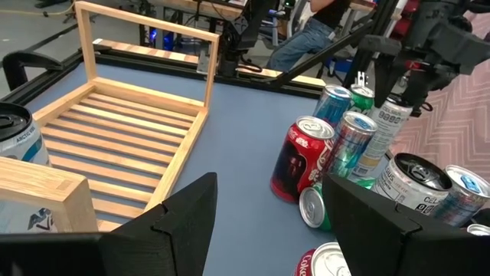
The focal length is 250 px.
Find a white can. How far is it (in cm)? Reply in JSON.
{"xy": [388, 116], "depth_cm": 40.4}
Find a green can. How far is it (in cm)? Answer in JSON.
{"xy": [361, 104], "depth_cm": 48.2}
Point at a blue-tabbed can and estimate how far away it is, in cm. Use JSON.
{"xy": [332, 106], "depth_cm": 41.8}
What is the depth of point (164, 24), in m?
0.42
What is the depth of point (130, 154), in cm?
38.9
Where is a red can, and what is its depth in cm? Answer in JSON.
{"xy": [308, 142], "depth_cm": 32.5}
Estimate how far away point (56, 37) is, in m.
2.47
